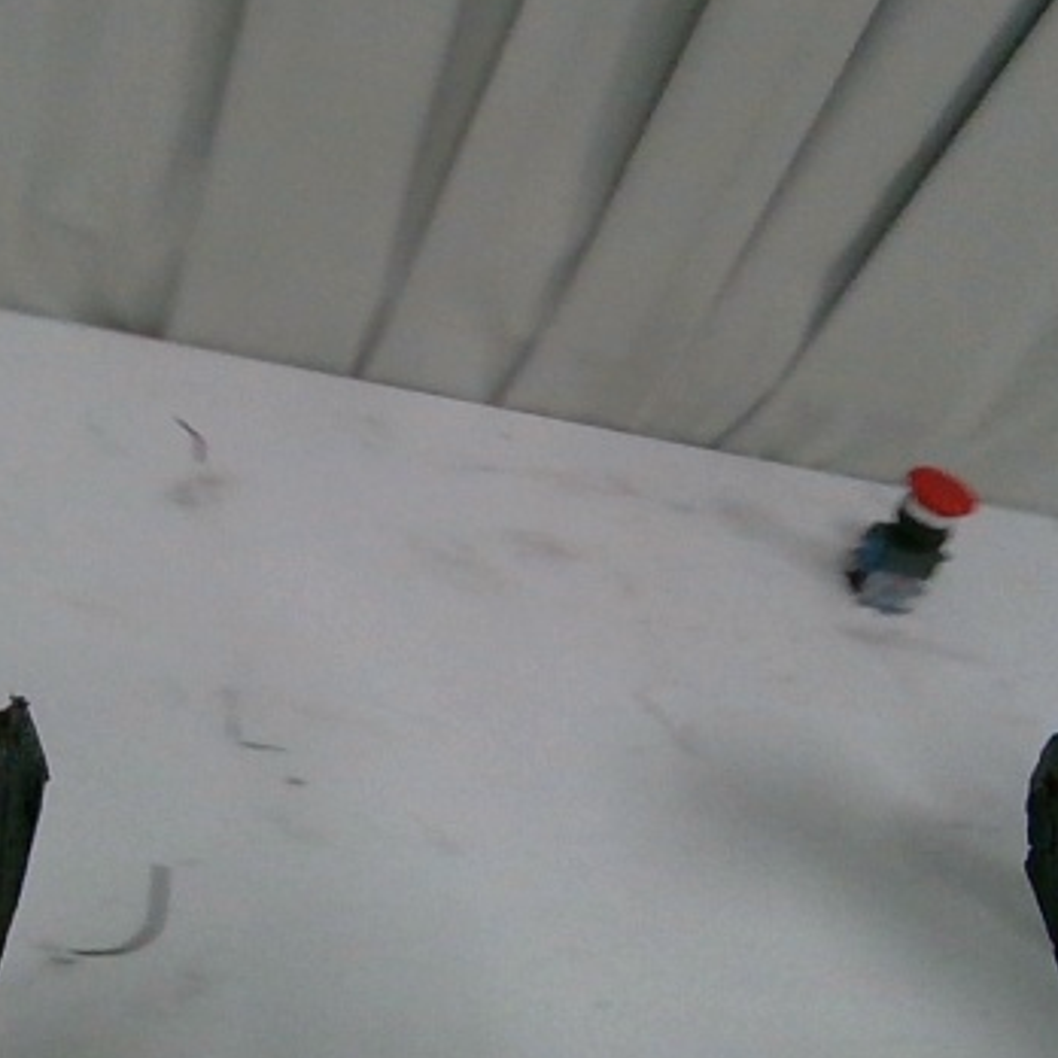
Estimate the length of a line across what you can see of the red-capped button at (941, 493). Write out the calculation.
Real span ≈ 3.6 cm
Edge pixels: (910, 473), (971, 513)
Apparent span = √((971 - 910)² + (513 - 473)²) = 73 px
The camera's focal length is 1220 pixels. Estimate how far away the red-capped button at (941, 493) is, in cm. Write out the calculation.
Depth = focal length × real span / apparent span = 1220 × 3.6 / 73 = 60.2 cm
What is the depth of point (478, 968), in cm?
40.4
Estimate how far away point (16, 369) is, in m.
0.611
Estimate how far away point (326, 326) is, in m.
0.651
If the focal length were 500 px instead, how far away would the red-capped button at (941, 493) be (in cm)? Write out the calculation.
Depth = focal length × real span / apparent span = 500 × 3.6 / 73 = 24.7 cm
